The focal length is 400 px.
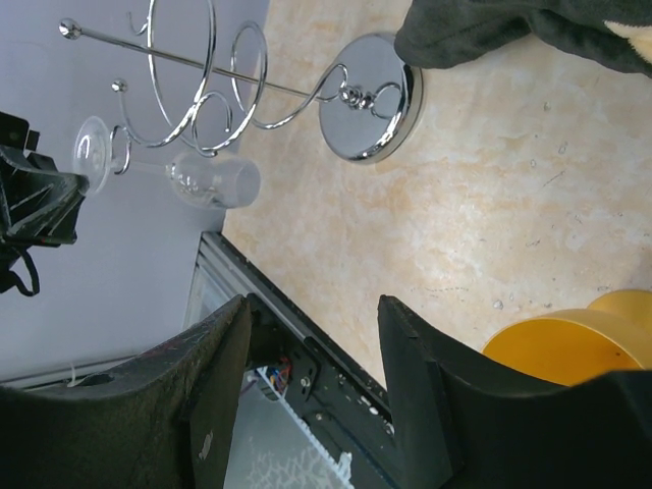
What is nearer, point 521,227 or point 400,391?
point 400,391

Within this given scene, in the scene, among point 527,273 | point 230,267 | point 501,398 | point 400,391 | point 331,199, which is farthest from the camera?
point 230,267

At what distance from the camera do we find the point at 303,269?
58.3 cm

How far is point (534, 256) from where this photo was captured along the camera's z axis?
344 millimetres

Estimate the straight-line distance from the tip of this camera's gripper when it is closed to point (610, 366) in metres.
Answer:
0.231

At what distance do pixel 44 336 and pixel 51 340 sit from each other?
0.051 ft

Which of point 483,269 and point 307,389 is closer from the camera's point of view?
point 483,269

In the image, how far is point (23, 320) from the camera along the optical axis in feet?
2.230

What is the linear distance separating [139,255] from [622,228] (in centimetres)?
74.0

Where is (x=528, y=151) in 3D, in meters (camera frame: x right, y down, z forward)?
(0.176, -0.084, 0.344)

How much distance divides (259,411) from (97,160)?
0.494 metres

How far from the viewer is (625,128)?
0.961 ft

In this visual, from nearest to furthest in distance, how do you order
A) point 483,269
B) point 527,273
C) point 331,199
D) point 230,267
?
point 527,273, point 483,269, point 331,199, point 230,267

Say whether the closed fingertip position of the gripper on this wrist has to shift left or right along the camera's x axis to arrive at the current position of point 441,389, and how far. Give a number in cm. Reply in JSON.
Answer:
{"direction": "right", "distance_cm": 2.6}

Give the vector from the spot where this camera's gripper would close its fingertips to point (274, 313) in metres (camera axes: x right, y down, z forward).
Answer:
(-0.078, 0.084, 0.486)

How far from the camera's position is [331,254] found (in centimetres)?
53.7

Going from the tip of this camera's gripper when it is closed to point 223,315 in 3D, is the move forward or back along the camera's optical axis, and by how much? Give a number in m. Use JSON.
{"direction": "back", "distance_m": 0.031}

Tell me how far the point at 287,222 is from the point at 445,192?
0.270 metres

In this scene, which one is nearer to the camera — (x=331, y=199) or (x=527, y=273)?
(x=527, y=273)

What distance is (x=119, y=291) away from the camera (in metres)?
0.765

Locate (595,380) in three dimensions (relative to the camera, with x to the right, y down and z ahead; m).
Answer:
(0.027, 0.013, 0.040)

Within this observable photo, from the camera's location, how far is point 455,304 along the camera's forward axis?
402mm

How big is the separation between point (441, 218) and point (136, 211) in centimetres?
55.3

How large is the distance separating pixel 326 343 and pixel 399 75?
0.350m

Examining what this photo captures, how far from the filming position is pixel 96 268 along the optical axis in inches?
28.22

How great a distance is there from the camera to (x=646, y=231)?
0.286 m

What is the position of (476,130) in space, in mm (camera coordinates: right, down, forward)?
(144, -112, 379)
